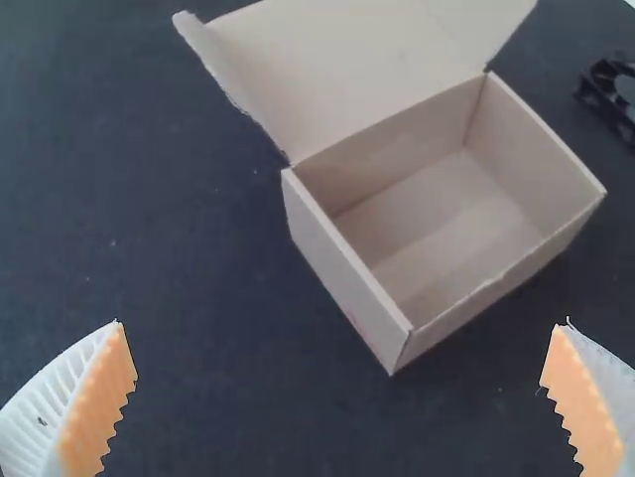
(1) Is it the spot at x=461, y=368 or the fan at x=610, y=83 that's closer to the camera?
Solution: spot at x=461, y=368
